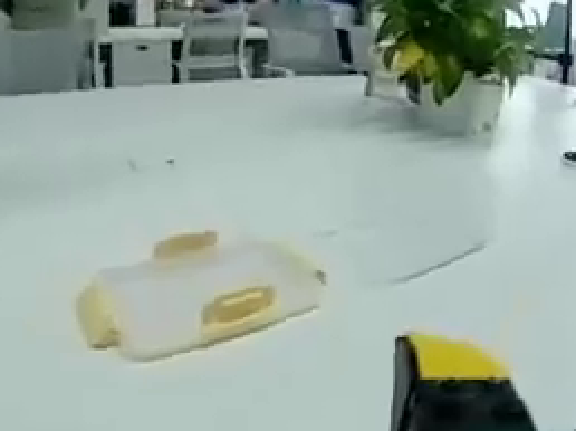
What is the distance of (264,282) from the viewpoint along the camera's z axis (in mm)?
402

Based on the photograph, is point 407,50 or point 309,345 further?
point 407,50

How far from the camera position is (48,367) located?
0.28 meters

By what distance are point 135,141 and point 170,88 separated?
19.57 inches

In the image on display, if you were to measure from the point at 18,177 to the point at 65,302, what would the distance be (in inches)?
11.97

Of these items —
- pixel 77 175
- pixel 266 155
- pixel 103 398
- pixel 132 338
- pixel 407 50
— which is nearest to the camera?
pixel 103 398

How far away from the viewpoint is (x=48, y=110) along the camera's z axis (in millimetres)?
901

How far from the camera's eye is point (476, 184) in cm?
66.2

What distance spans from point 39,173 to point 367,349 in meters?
0.49

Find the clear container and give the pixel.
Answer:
[202, 298]

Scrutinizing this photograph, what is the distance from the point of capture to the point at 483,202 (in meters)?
0.60

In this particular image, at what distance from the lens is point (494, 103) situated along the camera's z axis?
0.83 meters

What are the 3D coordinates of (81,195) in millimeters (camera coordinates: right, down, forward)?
(-250, -20, 536)

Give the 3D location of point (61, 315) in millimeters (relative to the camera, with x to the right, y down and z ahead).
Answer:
(-171, 85, 334)

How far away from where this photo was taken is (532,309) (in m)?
0.39

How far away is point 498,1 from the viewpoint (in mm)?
760

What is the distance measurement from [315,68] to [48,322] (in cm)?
262.4

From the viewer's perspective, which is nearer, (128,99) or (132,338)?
(132,338)
